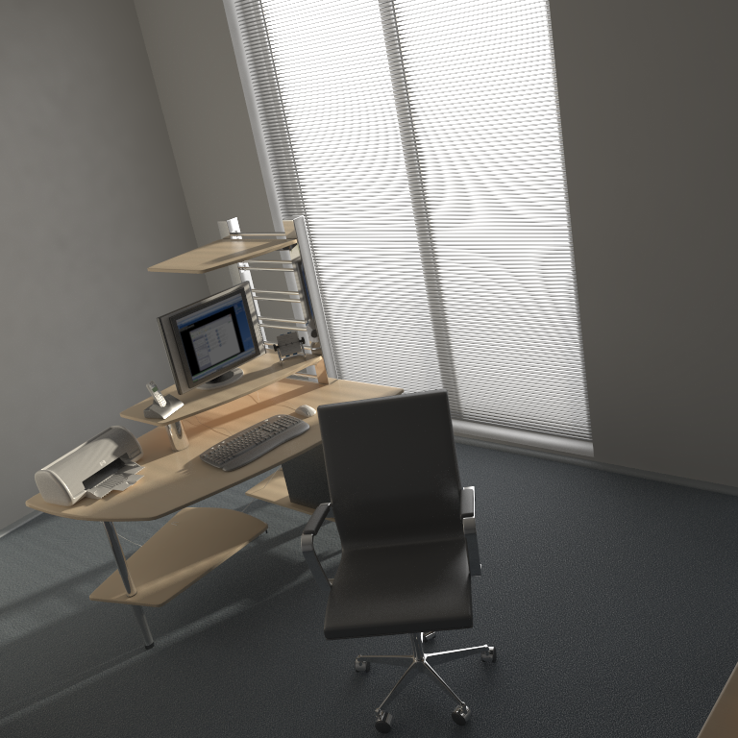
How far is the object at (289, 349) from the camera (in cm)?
413.8
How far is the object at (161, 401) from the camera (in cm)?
383.3
